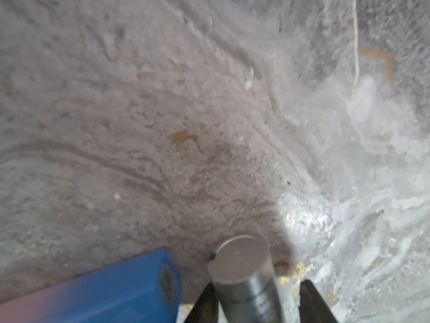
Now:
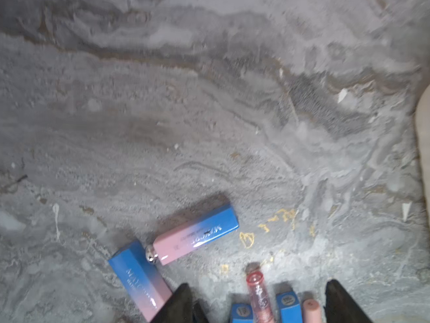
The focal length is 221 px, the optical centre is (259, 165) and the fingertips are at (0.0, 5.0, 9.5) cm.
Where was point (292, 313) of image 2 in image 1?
out of view
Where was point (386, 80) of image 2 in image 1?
out of view
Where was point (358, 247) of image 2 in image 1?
[394, 318]
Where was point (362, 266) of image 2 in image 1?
out of view
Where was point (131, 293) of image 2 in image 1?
out of view
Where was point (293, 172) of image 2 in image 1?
[319, 193]
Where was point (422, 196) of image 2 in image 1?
out of view
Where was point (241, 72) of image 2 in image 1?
out of view
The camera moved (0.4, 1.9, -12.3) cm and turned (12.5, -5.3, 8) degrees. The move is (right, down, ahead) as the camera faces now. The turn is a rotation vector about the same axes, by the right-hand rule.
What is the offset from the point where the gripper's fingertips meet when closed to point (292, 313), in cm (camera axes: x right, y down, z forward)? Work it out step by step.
Same point in image 1: out of view, so can't triangulate
Estimated depth ≈ 20.2 cm
Right of the camera ≈ 3.0 cm
Down from the camera ≈ 12.7 cm
From the fingertips = (right, down, depth) - fingertips = (3.0, 12.7, 20.2) - (0.0, 5.0, 9.5) = (3.0, 7.7, 10.7) cm
If I closed now, would that point be between the fingertips? no
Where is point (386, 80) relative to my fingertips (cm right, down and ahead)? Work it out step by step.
Same point in image 1: out of view, so can't triangulate
Estimated depth ≈ 21.2 cm
Right of the camera ≈ 12.2 cm
Down from the camera ≈ -7.7 cm
From the fingertips = (right, down, depth) - fingertips = (12.2, -7.7, 21.2) - (0.0, 5.0, 9.5) = (12.2, -12.7, 11.7) cm
If I closed now, would that point be between the fingertips? no
